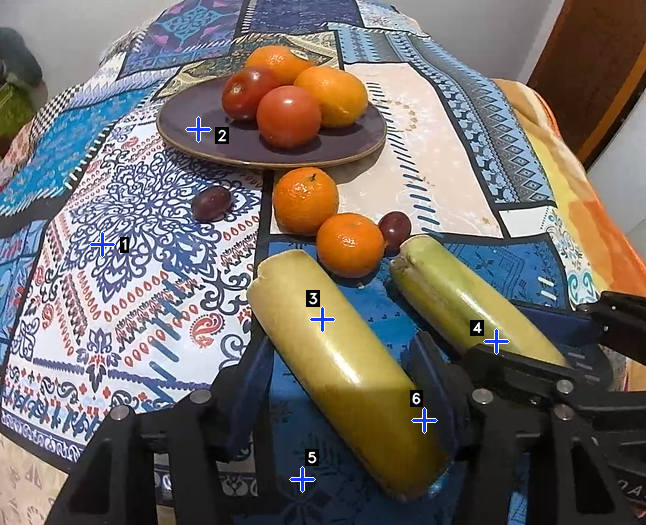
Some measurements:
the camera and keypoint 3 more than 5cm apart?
Yes
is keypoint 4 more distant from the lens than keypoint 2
No
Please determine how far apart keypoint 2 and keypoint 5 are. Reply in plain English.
The segment joining keypoint 2 and keypoint 5 has a length of 23.2cm.
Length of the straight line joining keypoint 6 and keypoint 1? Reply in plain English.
distance from keypoint 6 to keypoint 1 is roughly 18.2cm
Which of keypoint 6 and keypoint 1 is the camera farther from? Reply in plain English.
In terms of distance to the camera, between keypoint 6 and keypoint 1 the larger belongs to keypoint 1.
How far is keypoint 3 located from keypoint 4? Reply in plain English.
The distance of keypoint 3 from keypoint 4 is about 7.5cm.
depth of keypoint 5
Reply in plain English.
The distance from the camera to keypoint 5 is 8.4cm.
